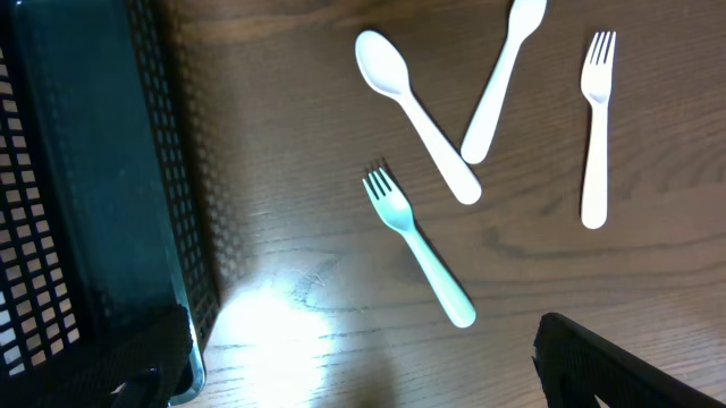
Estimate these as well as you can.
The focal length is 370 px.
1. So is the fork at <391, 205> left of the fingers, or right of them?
right
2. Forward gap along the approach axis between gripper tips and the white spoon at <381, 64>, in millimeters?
229mm
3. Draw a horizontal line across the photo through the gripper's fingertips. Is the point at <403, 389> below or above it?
below
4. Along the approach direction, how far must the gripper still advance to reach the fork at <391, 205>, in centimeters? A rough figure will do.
20cm
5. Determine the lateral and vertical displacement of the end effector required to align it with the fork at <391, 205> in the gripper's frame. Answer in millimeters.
25mm to the right; 56mm down
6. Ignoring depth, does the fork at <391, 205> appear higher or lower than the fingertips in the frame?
higher
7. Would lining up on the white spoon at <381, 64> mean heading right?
yes
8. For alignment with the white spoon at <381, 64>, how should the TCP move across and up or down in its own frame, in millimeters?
15mm to the right; 51mm up
